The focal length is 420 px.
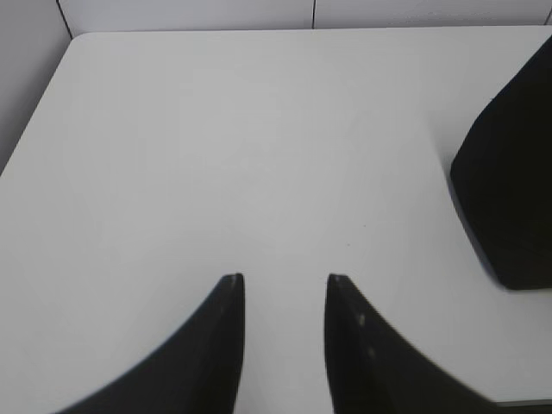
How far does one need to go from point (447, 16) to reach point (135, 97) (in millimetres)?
529

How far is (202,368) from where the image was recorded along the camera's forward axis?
0.241 ft

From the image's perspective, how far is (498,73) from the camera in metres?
0.605

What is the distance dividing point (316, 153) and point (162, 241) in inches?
7.90

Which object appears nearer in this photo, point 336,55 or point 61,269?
point 61,269

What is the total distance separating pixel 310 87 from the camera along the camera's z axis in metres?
0.586

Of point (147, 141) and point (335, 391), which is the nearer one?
point (335, 391)

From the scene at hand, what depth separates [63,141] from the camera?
0.506m

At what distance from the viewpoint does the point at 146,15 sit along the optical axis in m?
0.686

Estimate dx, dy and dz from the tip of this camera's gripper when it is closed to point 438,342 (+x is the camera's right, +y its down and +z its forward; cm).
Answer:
(12.7, 8.5, 22.2)

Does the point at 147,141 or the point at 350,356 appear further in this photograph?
the point at 147,141

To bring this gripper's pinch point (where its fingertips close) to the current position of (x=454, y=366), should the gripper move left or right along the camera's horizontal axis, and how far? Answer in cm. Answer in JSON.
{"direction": "right", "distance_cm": 13.5}

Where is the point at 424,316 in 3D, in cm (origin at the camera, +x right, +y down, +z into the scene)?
(12.4, 10.3, 35.7)

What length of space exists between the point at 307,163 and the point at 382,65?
0.787 ft

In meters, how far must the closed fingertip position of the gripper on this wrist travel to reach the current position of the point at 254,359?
0.234

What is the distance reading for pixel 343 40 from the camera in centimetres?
67.3

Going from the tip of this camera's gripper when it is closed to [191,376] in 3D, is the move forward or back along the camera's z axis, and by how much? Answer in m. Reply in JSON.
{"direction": "back", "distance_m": 0.049}

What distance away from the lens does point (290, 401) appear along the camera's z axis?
0.312m

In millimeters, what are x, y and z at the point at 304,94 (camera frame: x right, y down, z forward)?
(38, -134, 575)

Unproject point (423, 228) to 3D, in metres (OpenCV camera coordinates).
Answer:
(0.144, 0.035, 0.418)

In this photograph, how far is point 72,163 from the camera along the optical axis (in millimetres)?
482

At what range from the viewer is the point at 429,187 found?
1.494 ft

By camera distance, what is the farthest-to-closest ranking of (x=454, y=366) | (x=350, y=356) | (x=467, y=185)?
(x=467, y=185) > (x=454, y=366) > (x=350, y=356)

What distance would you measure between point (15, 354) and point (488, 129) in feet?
1.458

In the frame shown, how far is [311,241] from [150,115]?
27.8 centimetres

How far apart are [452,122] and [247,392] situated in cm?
39.9

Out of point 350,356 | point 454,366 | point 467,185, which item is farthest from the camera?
point 467,185
